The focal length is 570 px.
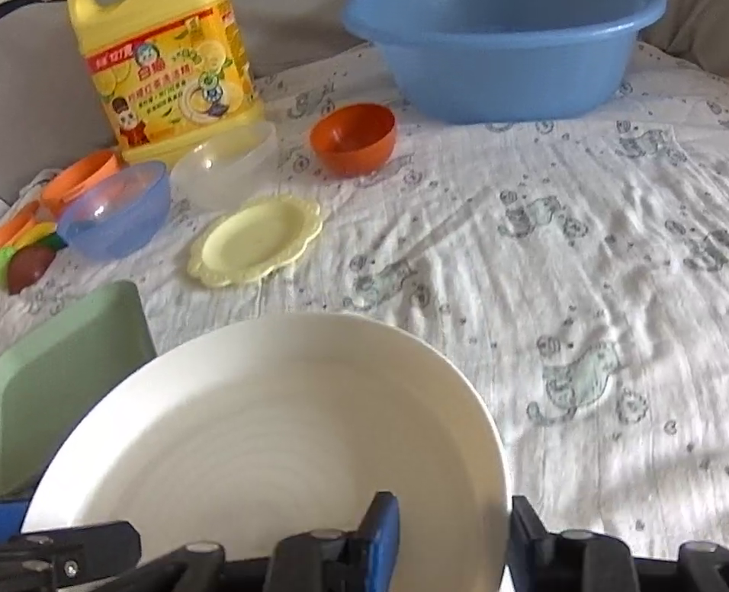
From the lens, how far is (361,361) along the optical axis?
189 mm

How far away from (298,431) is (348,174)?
26.7cm

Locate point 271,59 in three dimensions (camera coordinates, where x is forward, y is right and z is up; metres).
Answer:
(0.592, -0.109, 0.266)

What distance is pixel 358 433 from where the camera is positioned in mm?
179

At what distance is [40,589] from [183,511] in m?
0.074

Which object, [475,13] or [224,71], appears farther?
[475,13]

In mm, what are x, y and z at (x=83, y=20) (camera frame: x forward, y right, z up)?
(435, -266, 260)

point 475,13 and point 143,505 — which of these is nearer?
point 143,505

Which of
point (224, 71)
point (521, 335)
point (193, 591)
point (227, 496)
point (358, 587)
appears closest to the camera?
point (193, 591)

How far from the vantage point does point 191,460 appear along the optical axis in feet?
0.630

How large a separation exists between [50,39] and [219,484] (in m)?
0.670

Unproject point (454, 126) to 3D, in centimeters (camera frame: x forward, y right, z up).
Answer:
(43.7, 6.8, 13.7)

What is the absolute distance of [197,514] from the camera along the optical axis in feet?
0.588

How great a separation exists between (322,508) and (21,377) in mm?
294

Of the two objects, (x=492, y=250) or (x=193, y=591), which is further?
(x=492, y=250)

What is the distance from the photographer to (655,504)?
0.176 metres

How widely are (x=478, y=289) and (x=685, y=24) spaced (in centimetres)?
44.6

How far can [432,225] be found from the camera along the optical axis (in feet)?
1.146

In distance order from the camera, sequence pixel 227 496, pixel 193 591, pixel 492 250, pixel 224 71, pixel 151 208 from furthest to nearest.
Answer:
pixel 224 71 > pixel 151 208 > pixel 492 250 > pixel 227 496 > pixel 193 591

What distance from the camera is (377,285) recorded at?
31.8 cm

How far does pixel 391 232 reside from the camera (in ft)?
1.164

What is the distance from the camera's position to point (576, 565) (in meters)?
0.087

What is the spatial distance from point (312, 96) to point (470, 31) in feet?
0.584
